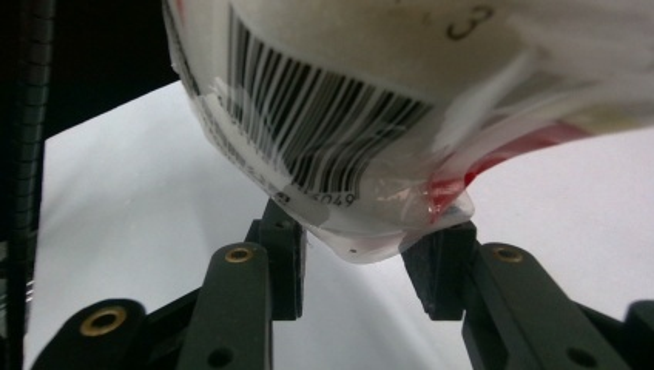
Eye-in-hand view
**Which of the spot at [463, 301] and the spot at [559, 159] is at the front, depth-wise?**
the spot at [463, 301]

**For the spot at [312, 333] and the spot at [512, 168], whose distance to the camera is larger?**
the spot at [512, 168]

**Camera distance of the spot at [364, 329] in m? Round it.**
approximately 0.14 m

